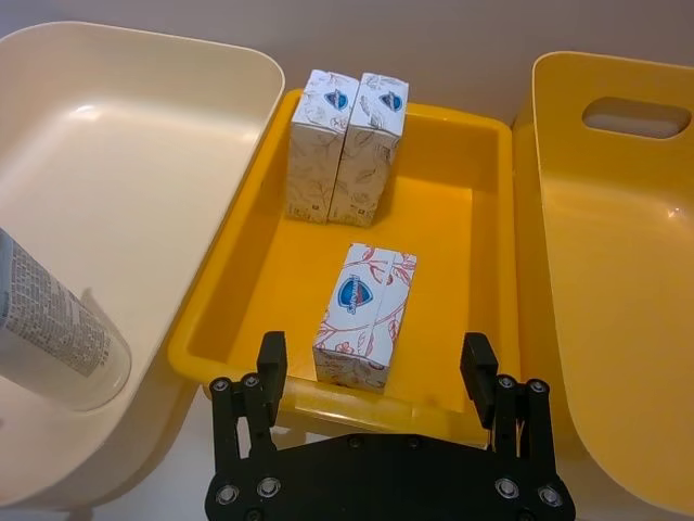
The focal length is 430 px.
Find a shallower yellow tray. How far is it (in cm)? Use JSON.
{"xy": [271, 268], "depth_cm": 32.7}
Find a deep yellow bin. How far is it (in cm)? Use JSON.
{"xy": [605, 195], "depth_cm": 38.9}
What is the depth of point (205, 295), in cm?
23.3
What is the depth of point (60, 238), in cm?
33.4
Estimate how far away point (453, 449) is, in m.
0.12
